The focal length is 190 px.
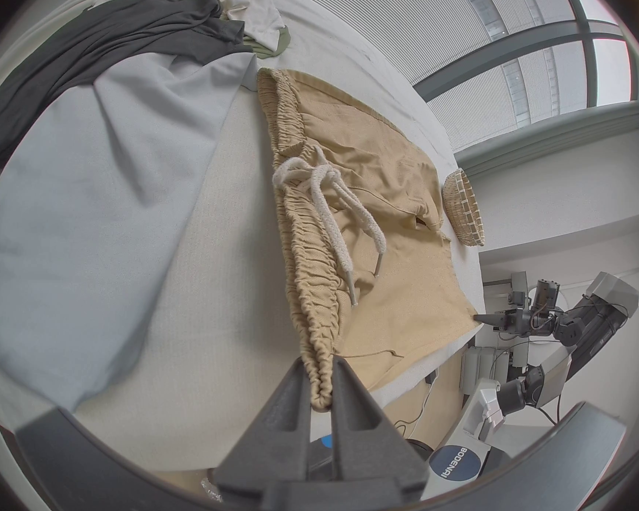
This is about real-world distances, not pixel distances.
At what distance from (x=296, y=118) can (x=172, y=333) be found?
217 millimetres

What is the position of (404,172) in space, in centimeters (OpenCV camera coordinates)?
(14.5, -14.0, 29.2)

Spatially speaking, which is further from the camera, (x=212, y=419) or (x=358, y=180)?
(x=358, y=180)

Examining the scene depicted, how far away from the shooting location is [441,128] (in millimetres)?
1044

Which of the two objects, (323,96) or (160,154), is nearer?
(160,154)

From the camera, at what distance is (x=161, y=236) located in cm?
10.5

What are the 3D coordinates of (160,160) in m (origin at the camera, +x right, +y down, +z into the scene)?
(-0.115, -0.070, 0.104)

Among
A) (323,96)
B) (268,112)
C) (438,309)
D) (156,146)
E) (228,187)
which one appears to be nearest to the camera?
(156,146)

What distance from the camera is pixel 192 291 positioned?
12.0 centimetres

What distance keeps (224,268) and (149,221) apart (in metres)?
0.065

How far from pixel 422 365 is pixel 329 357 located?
1.140 feet

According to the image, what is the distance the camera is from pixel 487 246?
1.498 m

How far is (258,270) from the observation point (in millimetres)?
155

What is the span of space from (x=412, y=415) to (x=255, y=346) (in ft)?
4.906

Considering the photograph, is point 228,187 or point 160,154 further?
point 228,187

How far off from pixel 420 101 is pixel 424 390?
1.887 meters

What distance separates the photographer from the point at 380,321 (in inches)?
8.58

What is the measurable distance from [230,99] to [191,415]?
29.1 cm

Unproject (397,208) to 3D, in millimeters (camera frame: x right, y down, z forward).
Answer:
(101, -61, 234)

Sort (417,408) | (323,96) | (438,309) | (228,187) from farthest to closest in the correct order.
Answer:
(417,408) → (438,309) → (323,96) → (228,187)

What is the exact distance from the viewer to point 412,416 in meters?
0.986

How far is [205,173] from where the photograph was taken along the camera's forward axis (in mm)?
138

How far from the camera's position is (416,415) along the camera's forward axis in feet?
3.354
